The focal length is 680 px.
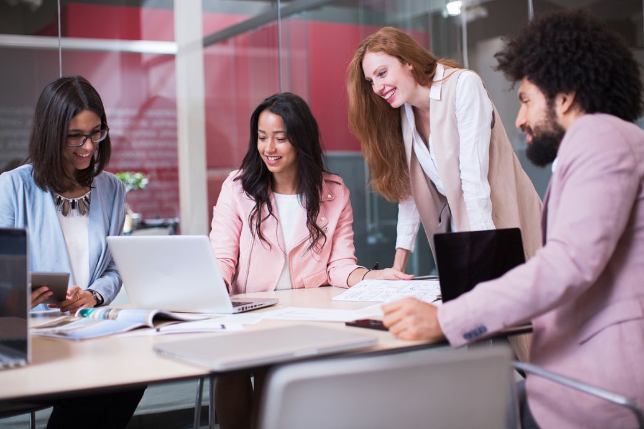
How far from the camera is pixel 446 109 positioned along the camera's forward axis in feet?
8.98

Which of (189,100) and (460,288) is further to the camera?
(189,100)

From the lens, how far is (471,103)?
2.69m

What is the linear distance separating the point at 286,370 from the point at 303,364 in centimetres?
4

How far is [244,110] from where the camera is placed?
5766 mm

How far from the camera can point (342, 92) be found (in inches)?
216

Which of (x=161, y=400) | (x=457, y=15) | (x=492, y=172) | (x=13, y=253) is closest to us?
(x=13, y=253)

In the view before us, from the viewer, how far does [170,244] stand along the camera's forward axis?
1912mm

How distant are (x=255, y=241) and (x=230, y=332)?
3.56 feet

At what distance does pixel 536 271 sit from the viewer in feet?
4.55

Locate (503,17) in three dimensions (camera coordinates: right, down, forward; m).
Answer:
(1.21, -1.31, 4.55)

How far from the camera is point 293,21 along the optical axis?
5.57 metres

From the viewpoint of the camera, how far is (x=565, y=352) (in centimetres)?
149

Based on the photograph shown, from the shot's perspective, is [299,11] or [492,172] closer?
[492,172]

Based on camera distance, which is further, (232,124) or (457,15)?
(232,124)

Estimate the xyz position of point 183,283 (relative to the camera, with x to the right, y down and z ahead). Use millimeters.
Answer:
(-400, 201, 1978)

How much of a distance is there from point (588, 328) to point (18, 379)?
1.17 meters

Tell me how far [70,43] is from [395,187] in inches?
122

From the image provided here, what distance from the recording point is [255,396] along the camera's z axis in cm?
183

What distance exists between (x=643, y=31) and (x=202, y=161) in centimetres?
336

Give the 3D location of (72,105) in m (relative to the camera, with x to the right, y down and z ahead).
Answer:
(-0.89, -0.39, 2.43)

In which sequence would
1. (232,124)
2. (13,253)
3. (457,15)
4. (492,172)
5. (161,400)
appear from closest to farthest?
(13,253) < (492,172) < (161,400) < (457,15) < (232,124)

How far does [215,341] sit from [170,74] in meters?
4.43
